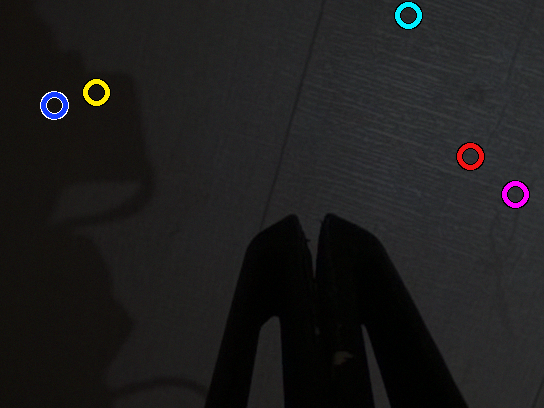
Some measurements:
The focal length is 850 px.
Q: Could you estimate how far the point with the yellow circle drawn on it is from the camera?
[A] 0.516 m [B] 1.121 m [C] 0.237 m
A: A
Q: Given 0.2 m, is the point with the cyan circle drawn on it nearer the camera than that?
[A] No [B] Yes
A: A
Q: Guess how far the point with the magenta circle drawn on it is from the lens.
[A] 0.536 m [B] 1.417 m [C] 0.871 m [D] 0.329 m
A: A
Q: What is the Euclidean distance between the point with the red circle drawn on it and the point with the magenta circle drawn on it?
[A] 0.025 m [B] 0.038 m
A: B
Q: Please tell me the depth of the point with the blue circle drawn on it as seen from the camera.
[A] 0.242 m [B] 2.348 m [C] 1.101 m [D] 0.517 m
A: D
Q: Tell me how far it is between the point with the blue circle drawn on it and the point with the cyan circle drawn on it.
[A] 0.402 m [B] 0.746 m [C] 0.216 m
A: C
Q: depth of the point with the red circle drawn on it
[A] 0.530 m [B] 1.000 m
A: A
